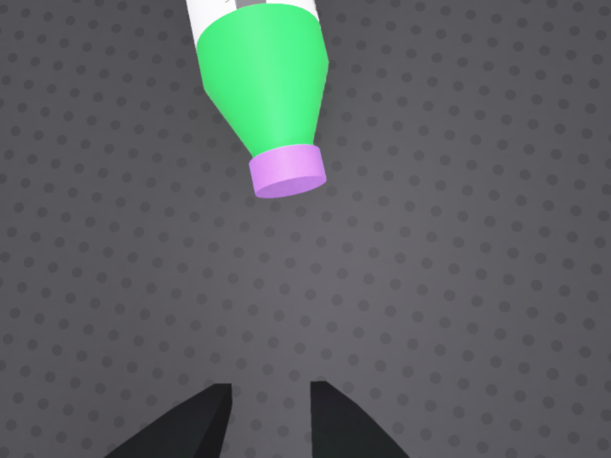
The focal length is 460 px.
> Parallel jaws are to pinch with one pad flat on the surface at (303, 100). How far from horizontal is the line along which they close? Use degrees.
42
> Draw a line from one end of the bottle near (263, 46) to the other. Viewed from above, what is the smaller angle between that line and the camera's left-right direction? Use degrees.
78
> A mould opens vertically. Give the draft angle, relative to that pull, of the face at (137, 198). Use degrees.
90
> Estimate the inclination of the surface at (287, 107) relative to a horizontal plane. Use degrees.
30
